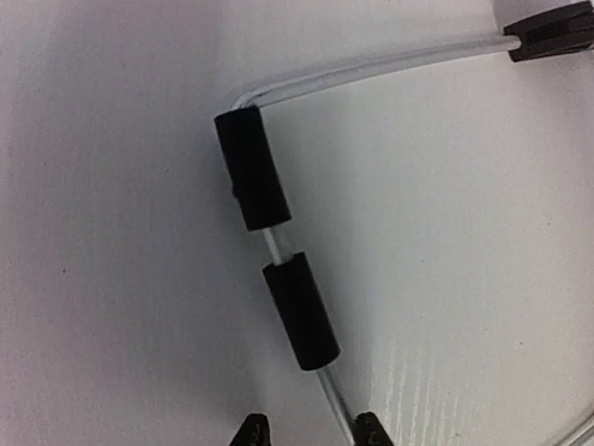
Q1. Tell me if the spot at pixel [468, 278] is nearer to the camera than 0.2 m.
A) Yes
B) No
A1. A) Yes

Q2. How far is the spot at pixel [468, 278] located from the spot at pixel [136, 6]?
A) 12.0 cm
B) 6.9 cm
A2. A) 12.0 cm

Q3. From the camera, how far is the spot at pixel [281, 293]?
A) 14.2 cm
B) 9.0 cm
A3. B) 9.0 cm

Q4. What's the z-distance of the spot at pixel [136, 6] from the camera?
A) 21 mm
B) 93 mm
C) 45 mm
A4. B) 93 mm

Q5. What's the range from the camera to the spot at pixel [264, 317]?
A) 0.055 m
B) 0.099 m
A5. B) 0.099 m

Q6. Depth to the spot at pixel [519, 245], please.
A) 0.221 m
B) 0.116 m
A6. B) 0.116 m

